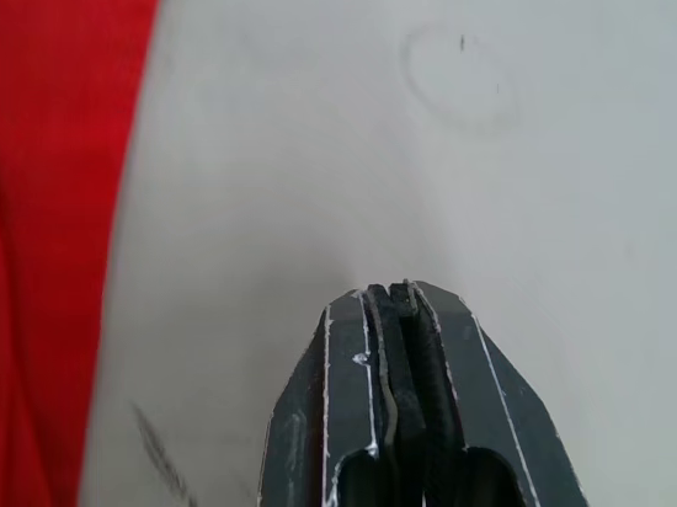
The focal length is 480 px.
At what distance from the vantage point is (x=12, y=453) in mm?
81

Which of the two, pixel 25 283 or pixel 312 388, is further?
pixel 25 283

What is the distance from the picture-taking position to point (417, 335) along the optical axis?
0.246ft

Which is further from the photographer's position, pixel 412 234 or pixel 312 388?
pixel 412 234

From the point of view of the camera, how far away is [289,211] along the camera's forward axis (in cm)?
12.0

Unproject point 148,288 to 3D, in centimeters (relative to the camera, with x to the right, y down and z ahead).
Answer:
(-4.0, 0.7, 10.1)

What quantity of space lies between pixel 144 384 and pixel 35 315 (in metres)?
0.024

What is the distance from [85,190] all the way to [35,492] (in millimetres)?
58

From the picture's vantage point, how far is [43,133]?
10.3 cm

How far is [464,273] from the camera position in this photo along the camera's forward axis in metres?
0.132

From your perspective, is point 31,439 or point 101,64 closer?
point 31,439

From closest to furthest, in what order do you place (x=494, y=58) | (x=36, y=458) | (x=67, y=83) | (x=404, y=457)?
(x=404, y=457) < (x=36, y=458) < (x=67, y=83) < (x=494, y=58)

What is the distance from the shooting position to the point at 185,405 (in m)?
0.095

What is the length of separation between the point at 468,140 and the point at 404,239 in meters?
0.044

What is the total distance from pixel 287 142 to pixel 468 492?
95 millimetres

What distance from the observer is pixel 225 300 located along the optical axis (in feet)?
0.349

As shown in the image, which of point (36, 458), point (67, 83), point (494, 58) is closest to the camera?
point (36, 458)

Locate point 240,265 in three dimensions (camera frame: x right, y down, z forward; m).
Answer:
(-0.022, 0.003, 0.111)

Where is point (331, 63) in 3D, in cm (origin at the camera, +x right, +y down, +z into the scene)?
(-0.2, -5.6, 14.0)

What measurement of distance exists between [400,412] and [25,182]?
8.8cm

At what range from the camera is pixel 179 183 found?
0.368 ft

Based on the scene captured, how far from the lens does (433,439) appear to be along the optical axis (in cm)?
6.2

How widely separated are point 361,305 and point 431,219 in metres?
0.063
